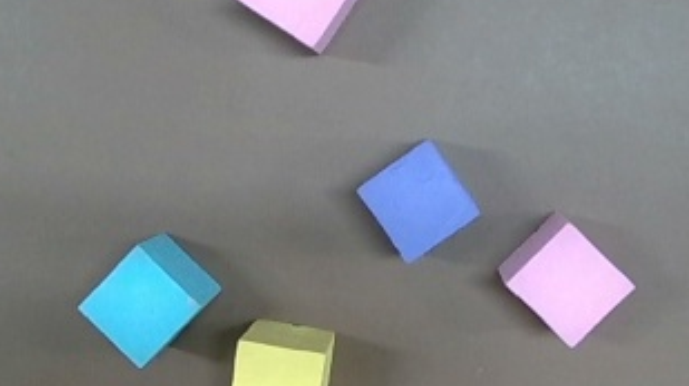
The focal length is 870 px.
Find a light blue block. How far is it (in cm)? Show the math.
Position in the image: (157, 288)
Edge pixels: (108, 338), (189, 258)
Span in the image = √((189 − 108)² + (338 − 258)²) = 114 px
True span ≈ 7.4 cm
Distance = focal length × true span / span in the image = 870 × 7.4 / 114 = 56.5 cm
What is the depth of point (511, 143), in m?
0.614
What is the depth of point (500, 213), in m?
0.620
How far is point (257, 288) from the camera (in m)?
0.629
